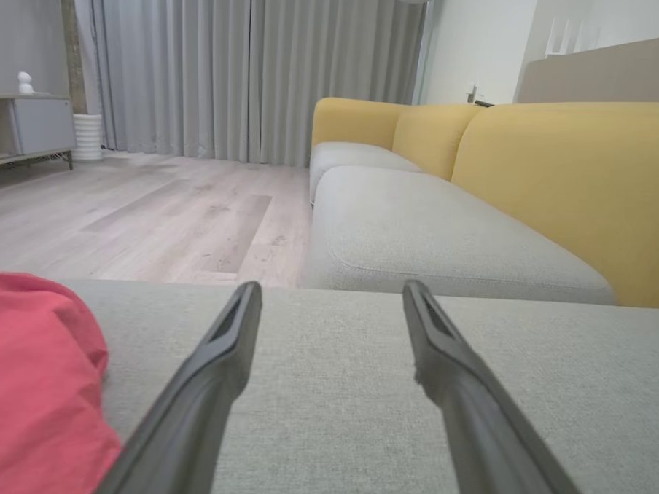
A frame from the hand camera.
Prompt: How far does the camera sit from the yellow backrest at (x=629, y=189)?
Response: I'd estimate 2.3 feet.

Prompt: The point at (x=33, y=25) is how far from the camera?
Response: It's roughly 8.1 feet from the lens.

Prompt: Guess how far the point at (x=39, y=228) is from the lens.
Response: Depth: 4.8 feet.

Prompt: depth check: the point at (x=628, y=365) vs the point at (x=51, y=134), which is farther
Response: The point at (x=51, y=134) sits farther back.

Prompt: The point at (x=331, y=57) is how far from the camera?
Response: That's 10.9 feet.

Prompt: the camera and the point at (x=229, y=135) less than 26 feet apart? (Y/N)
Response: Y

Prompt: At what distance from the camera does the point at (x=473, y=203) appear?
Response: I'd estimate 3.5 feet.

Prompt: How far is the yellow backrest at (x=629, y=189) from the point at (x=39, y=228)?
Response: Roughly 6.5 feet in a straight line.

